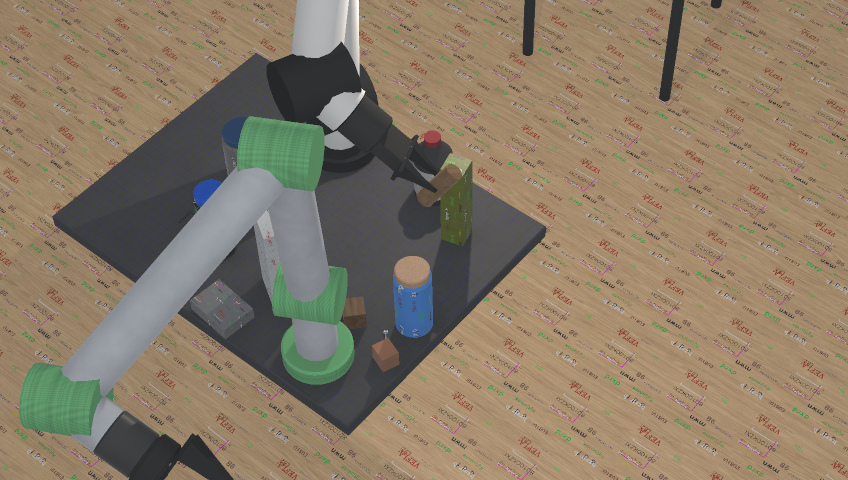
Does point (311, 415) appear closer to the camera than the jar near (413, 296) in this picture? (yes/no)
no
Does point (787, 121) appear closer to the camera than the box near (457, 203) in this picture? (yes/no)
no
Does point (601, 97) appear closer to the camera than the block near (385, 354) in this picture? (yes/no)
no
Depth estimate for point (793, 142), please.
Around 3.81 meters.
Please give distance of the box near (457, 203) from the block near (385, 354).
Around 0.29 meters.
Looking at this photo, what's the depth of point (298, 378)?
About 2.52 meters from the camera.
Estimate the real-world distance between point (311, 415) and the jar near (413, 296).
0.93 meters
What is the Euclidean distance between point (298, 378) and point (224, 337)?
It's about 0.16 meters.
